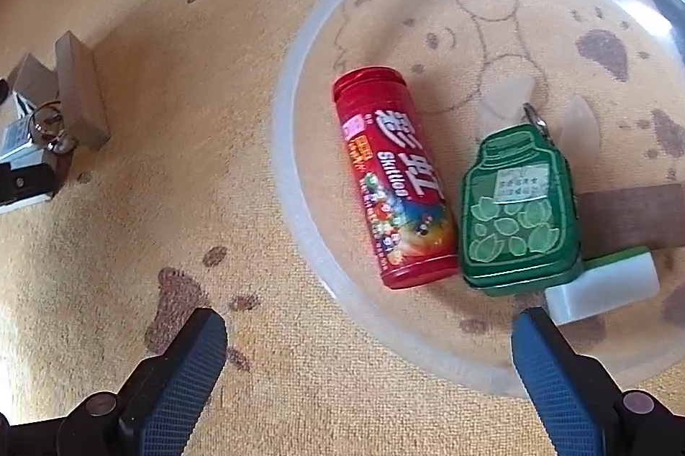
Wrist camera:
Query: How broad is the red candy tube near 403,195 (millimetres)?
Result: 30 millimetres
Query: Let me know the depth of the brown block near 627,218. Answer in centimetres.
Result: 16.0 centimetres
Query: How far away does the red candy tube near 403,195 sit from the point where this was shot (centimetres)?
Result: 16.3 centimetres
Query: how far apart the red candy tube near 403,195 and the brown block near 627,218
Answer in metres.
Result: 0.093 metres
